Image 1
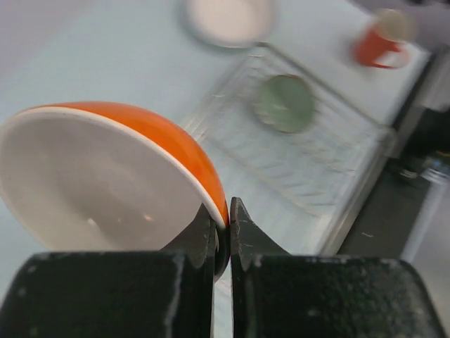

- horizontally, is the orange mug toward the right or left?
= right
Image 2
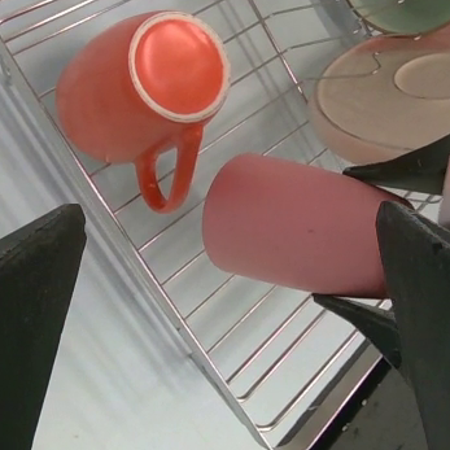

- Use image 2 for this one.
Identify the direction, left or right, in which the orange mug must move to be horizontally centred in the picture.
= right
